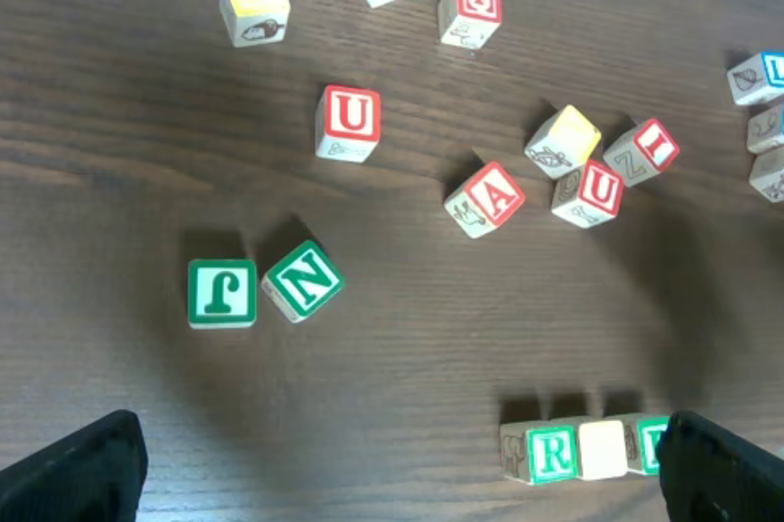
**Question:** Give the horizontal offset in the image from the fingertips to the numbered cube at (x=224, y=279). Answer in m. Just the number. Use signs: + is left.
**Answer:** 0.080

**Question:** Does the direction the gripper faces take it within 0.04m of the red-lettered cube at (x=348, y=123)?
**Answer:** Yes.

**Question:** What distance is the numbered cube at (x=224, y=279) from the camera at? Answer in m. Just the number.
**Answer:** 0.247

**Question:** Along the approach direction, how far must the gripper still advance to reach the red-lettered cube at (x=348, y=123)? Answer in m. Just the number.
**Answer:** 0.215

